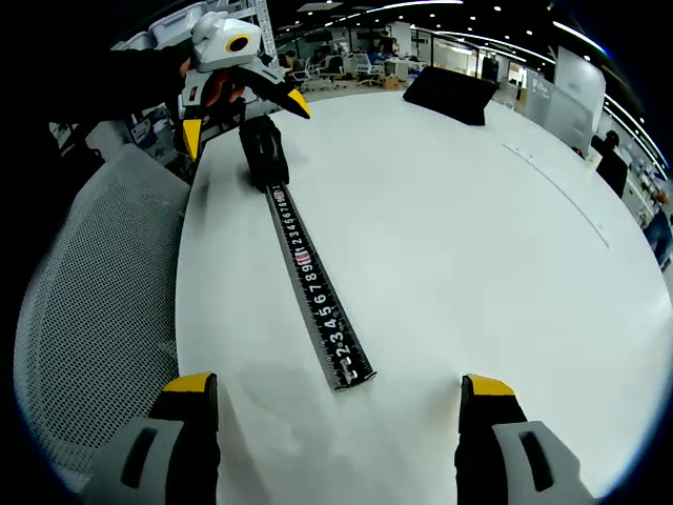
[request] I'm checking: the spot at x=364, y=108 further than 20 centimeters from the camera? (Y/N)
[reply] Y
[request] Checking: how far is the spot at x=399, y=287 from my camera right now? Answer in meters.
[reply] 0.165 meters
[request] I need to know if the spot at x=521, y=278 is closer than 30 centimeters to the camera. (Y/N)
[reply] Y
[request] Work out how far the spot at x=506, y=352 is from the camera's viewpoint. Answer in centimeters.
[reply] 12.4 centimeters
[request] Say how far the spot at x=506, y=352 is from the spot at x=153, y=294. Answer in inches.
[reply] 13.5 inches
